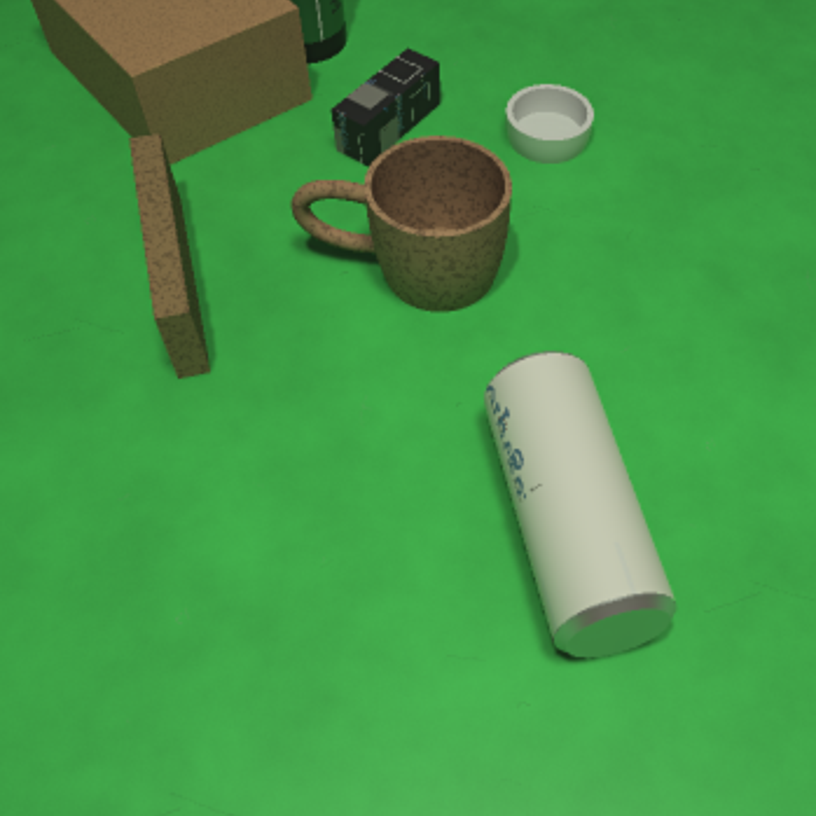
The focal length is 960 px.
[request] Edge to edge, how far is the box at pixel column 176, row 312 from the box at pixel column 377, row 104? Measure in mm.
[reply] 98 mm.
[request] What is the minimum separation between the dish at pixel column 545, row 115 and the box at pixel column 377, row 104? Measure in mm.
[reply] 47 mm.
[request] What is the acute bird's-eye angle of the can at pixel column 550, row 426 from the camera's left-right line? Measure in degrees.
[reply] 79°.
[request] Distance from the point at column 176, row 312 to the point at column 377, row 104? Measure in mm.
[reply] 198 mm.
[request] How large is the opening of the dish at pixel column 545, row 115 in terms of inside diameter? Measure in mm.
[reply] 46 mm.
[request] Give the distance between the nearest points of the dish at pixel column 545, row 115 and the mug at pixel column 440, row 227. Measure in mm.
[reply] 71 mm.
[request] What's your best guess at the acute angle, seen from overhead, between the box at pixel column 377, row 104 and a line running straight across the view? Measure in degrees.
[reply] 53°.
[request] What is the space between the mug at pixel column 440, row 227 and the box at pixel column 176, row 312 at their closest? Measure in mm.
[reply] 59 mm.
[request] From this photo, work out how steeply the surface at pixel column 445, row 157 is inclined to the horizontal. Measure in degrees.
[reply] 89°.
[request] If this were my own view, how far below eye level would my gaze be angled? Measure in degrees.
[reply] 54°.
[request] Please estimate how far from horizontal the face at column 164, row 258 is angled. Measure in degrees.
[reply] 1°.
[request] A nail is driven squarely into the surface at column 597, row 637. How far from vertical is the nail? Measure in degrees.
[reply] 90°.
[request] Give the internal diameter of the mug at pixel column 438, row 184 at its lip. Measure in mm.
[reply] 68 mm.
